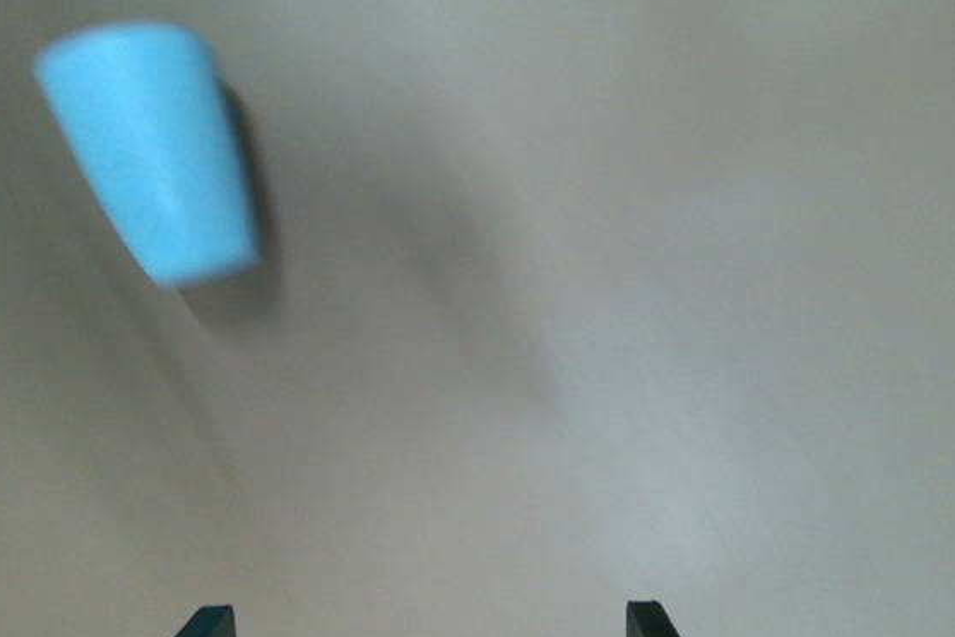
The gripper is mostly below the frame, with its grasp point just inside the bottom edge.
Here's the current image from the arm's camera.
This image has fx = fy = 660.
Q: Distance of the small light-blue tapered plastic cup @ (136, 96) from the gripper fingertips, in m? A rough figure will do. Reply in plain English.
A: The fingertips are 0.26 meters from the small light-blue tapered plastic cup.
